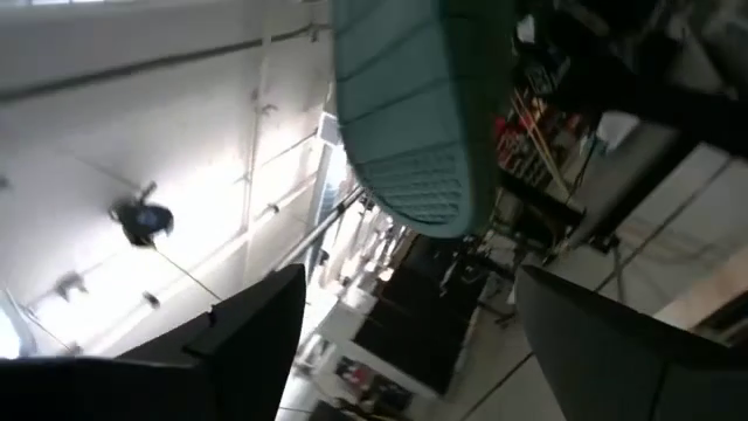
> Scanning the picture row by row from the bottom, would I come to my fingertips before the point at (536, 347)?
no
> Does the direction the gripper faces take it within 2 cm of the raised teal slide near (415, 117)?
no
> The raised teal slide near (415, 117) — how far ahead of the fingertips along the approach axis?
3.1 in
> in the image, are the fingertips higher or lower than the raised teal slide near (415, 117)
lower
